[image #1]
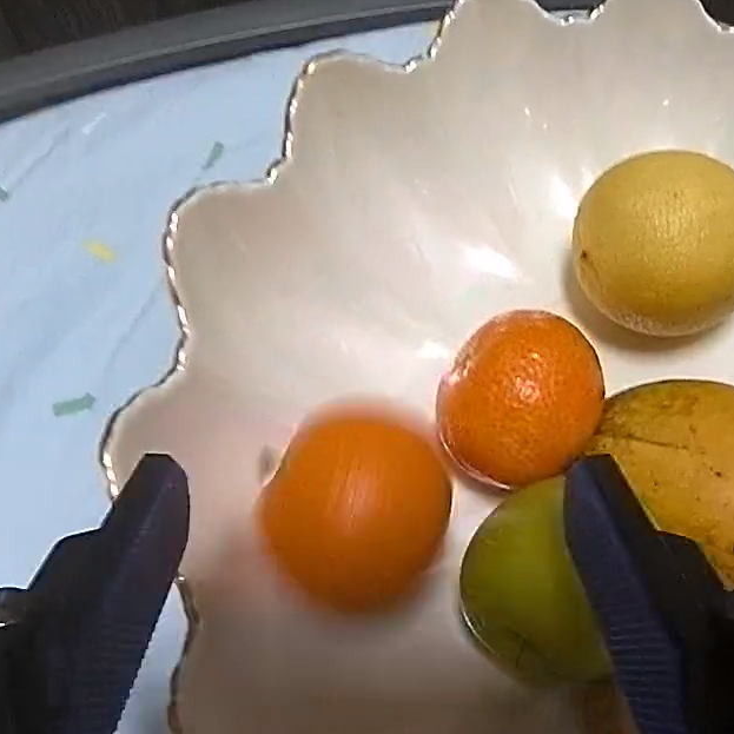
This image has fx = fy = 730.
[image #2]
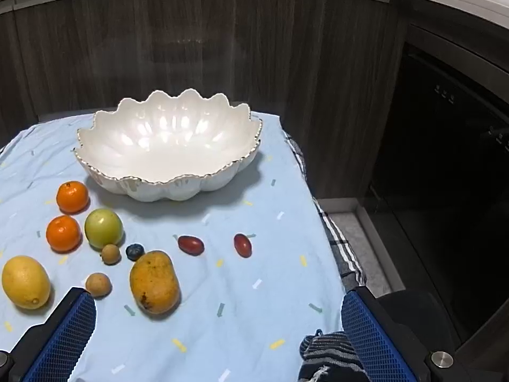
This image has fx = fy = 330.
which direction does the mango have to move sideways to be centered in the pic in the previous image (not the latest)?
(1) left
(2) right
(1)
